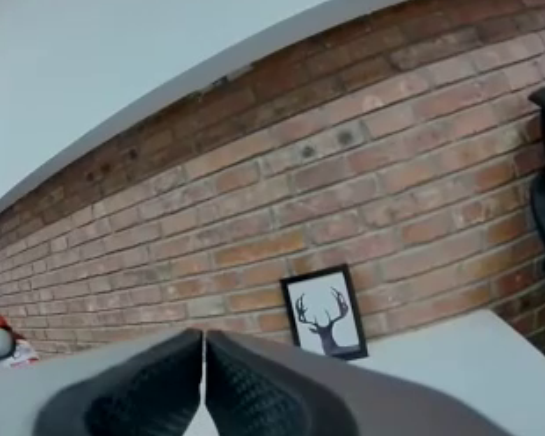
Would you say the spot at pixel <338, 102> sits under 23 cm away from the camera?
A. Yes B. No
B
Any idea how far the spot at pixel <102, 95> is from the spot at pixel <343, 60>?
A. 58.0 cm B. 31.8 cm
A
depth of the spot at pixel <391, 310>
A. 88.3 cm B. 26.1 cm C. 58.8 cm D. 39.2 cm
C
